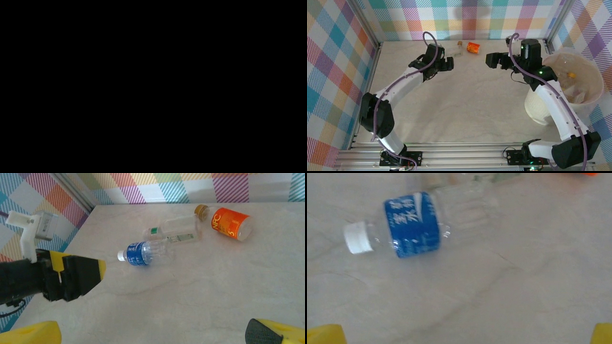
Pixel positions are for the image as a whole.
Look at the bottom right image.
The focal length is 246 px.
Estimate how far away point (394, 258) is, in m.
0.281
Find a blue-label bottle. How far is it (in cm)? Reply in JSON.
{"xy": [412, 225], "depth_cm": 23.1}
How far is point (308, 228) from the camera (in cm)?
27.7
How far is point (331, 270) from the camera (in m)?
0.266
